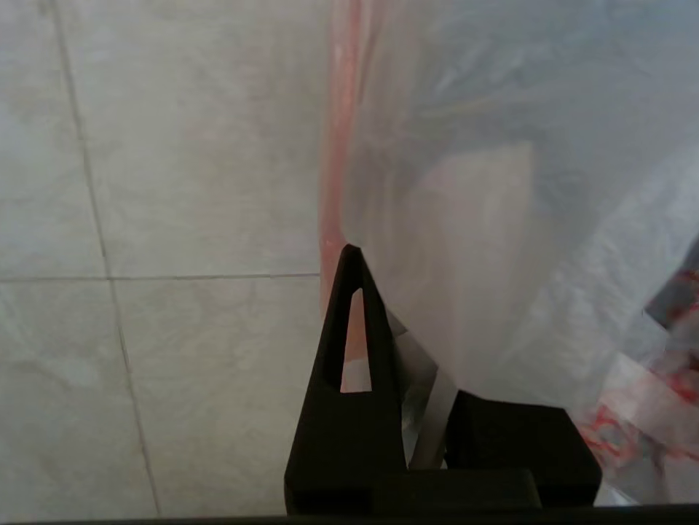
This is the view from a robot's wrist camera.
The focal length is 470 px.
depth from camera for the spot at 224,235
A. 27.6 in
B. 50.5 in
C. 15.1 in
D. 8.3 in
C.
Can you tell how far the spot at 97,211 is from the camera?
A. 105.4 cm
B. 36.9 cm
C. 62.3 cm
B.
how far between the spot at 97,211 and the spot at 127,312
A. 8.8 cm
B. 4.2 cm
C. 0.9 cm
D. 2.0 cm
A.
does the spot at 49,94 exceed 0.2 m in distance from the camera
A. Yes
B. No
A.
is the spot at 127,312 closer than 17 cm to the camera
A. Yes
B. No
B.
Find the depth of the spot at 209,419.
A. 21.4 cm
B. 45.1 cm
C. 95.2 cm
B.
